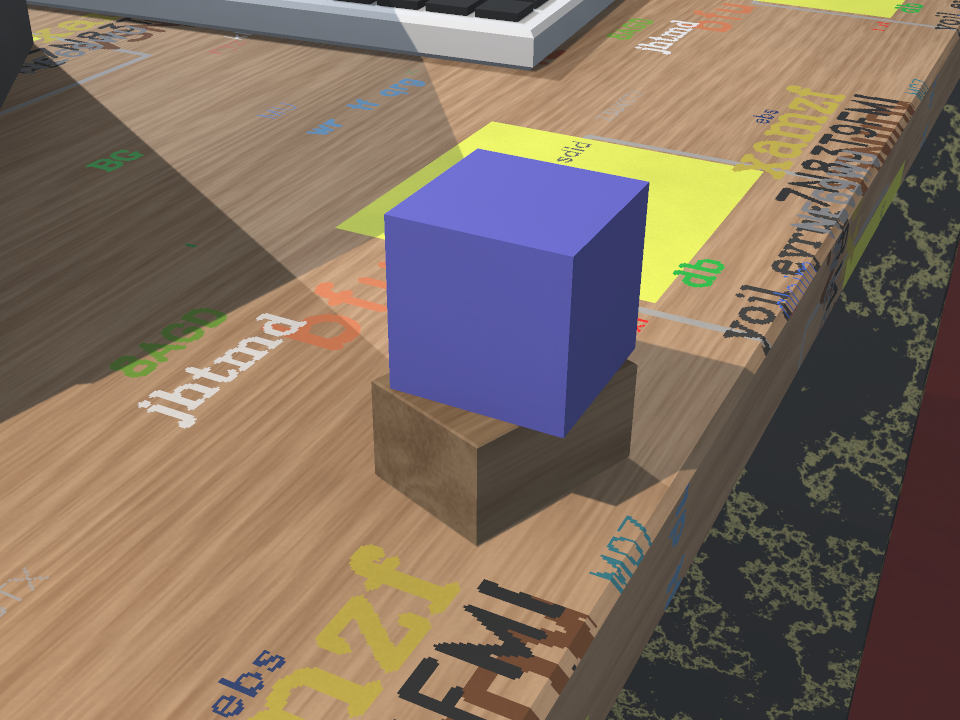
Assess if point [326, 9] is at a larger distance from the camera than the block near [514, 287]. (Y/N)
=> Y
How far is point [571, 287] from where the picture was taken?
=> ~0.178 metres
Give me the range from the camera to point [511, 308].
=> ~0.185 metres
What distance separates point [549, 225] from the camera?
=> ~0.185 metres
